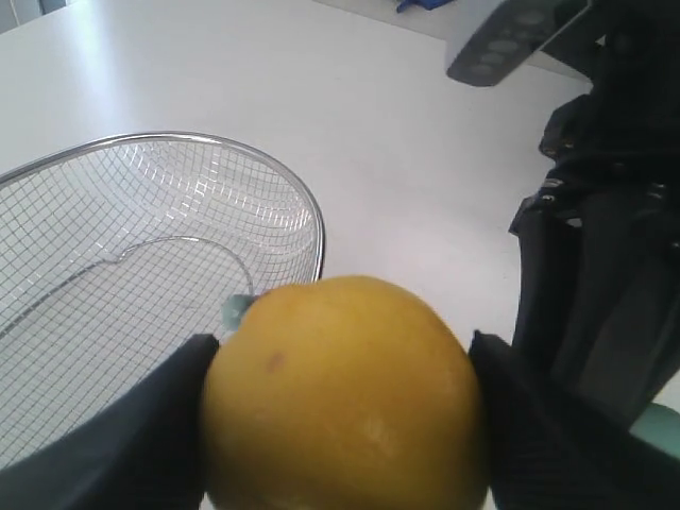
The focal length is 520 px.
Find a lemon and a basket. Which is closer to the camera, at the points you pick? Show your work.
Lemon: at (342, 396), depth ≈ 8.5 cm
Basket: at (213, 143), depth ≈ 35.2 cm
Comparison: 8.5 < 35.2
Closer: lemon
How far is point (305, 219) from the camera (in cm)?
32.3
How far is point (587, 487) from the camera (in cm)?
6.7
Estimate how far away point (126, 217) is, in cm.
35.9
